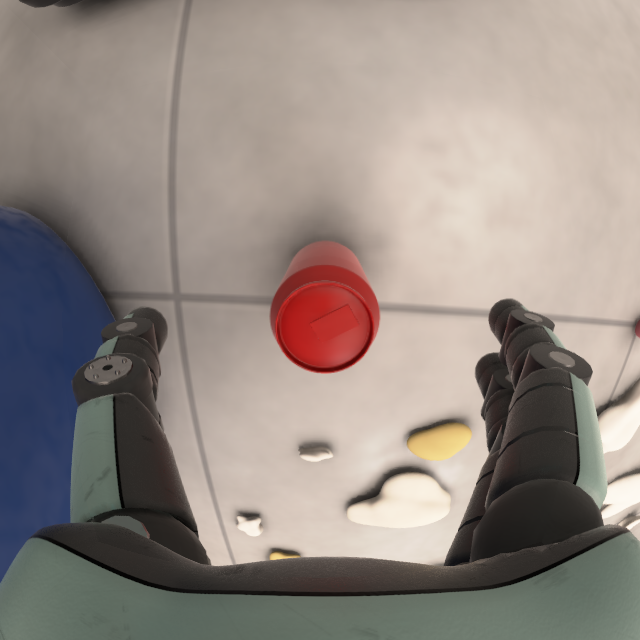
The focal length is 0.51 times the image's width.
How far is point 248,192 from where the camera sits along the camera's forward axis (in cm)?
27.2

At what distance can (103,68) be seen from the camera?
0.711ft

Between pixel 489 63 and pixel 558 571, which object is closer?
pixel 558 571

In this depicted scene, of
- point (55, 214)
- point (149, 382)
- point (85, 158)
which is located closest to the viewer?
point (149, 382)

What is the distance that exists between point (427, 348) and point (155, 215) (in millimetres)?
304

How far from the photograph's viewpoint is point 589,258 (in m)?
0.282

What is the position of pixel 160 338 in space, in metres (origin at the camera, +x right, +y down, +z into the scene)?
(-0.074, 0.009, 0.139)

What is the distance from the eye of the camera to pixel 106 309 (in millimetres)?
294

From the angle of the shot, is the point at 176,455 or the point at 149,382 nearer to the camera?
the point at 149,382

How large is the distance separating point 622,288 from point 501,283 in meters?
0.203

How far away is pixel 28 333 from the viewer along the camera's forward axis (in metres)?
0.166

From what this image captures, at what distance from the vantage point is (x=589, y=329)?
31.4 centimetres

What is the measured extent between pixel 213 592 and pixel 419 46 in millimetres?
352

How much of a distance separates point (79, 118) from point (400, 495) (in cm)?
59.0

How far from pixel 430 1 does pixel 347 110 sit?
0.155m

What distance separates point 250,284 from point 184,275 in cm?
6.8

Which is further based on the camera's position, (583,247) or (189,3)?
(583,247)

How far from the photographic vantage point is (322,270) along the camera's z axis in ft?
0.584

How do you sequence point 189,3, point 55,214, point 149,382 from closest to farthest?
point 149,382 < point 189,3 < point 55,214

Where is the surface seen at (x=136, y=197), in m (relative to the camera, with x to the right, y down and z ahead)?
(-0.180, -0.120, 0.272)

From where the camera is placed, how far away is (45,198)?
0.875 feet

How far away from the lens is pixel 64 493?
0.148m

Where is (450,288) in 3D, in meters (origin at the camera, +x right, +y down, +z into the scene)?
(0.127, -0.031, 0.301)
